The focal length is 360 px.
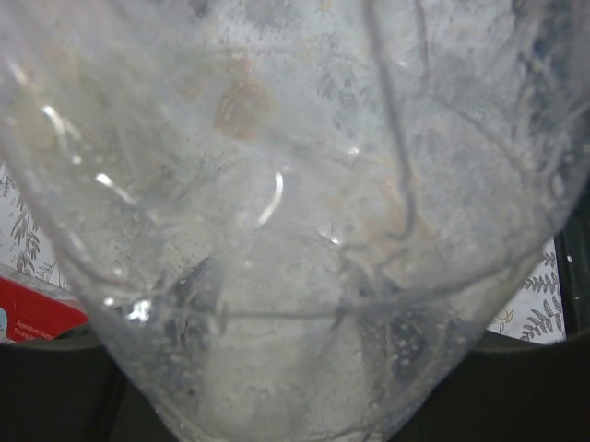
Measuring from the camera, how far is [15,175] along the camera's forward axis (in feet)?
1.181

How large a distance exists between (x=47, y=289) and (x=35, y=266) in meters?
0.055

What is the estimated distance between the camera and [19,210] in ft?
1.156

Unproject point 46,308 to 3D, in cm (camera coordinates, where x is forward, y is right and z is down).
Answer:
(27.2, -18.4, 6.4)

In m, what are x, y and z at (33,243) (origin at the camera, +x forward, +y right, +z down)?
(0.342, -0.243, 0.018)

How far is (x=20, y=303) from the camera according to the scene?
27.7 cm

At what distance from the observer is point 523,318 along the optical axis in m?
0.249

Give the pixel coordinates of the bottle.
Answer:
(295, 203)

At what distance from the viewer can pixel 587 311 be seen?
244 millimetres

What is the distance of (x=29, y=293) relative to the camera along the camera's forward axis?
0.912 feet

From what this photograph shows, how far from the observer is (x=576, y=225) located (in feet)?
0.832

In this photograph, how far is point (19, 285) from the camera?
0.281 m
